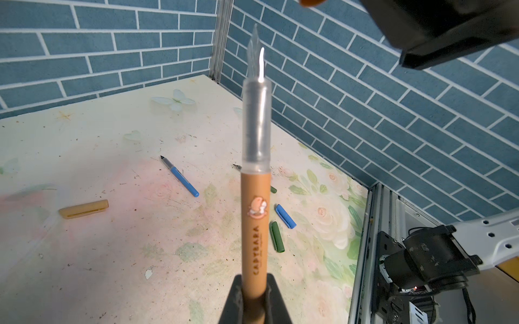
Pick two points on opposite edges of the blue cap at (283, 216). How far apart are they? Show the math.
True size: about 5.8 cm
Opposite edges: (275, 206), (293, 227)
Size in pixels = sqrt((293 - 275)^2 + (227 - 206)^2) = 28 px
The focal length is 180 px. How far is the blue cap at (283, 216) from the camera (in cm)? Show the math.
Depth = focal length * true size / size in pixels = 180 * 5.8 / 28 = 37.3 cm
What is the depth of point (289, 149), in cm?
57.5
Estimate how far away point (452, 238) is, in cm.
29.4
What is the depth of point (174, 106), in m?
0.52
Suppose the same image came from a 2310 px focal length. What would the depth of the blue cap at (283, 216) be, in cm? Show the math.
Depth = focal length * true size / size in pixels = 2310 * 5.8 / 28 = 478.5 cm
